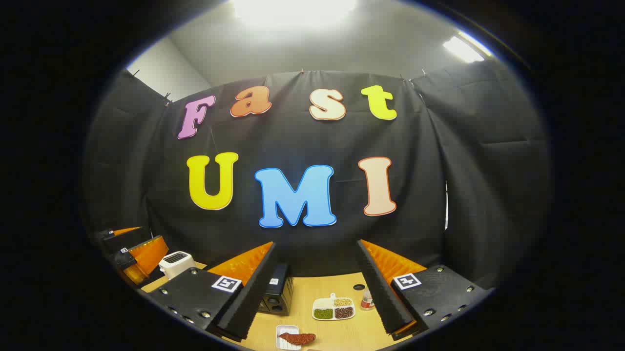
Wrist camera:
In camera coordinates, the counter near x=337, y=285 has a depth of 0.555 m.
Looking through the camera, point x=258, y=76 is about 0.696 m away.
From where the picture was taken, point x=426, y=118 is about 0.679 m away.
